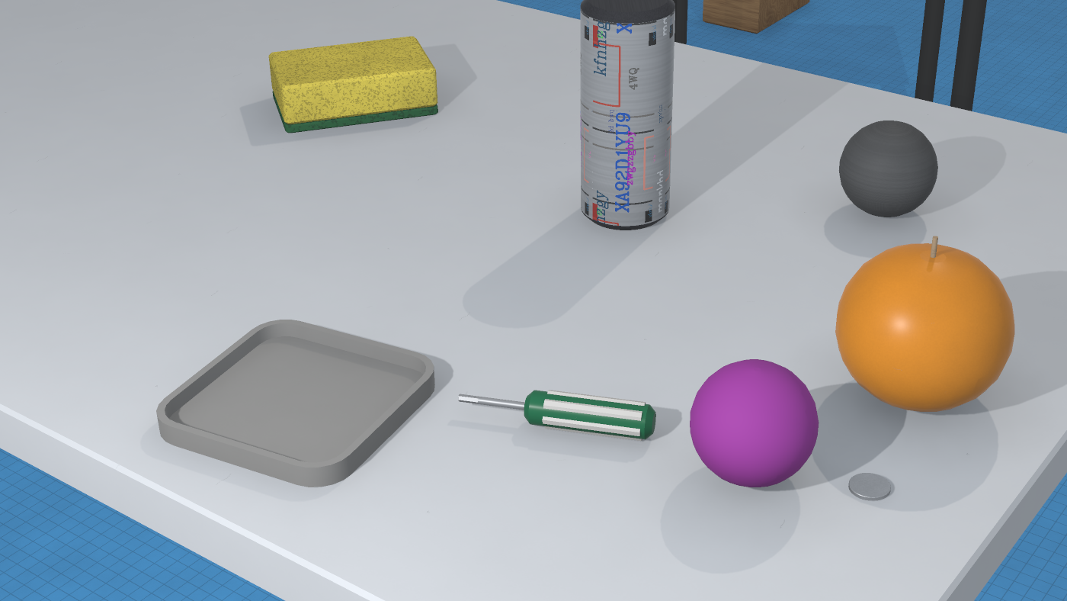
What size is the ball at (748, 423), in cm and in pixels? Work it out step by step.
True size: about 5.5 cm
Edges: (690, 423), (818, 423)
Size in pixels = 818 - 690 = 128 px
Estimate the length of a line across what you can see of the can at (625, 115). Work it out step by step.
True size: about 5.2 cm
Edges: (581, 115), (671, 115)
Size in pixels = 671 - 581 = 90 px
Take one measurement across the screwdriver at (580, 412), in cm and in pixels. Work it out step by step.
True size: about 9.6 cm
Edges: (458, 397), (654, 422)
Size in pixels = sqrt((654 - 458)^2 + (422 - 397)^2) = 198 px
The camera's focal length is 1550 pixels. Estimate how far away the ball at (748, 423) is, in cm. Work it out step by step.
Distance from the camera = focal length * true size / size in pixels = 1550 * 5.5 / 128 = 66.6 cm
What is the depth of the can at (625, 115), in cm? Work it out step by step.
Distance from the camera = focal length * true size / size in pixels = 1550 * 5.2 / 90 = 89.6 cm
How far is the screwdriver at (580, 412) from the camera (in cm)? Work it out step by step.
Distance from the camera = focal length * true size / size in pixels = 1550 * 9.6 / 198 = 75.2 cm
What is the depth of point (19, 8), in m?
1.268
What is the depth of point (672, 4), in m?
0.862
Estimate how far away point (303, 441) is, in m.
0.727
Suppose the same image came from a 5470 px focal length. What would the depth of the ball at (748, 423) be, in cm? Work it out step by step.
Distance from the camera = focal length * true size / size in pixels = 5470 * 5.5 / 128 = 235.0 cm
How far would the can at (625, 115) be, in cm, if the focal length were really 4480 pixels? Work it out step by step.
Distance from the camera = focal length * true size / size in pixels = 4480 * 5.2 / 90 = 258.8 cm
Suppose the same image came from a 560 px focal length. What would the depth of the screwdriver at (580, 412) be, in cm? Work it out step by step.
Distance from the camera = focal length * true size / size in pixels = 560 * 9.6 / 198 = 27.2 cm
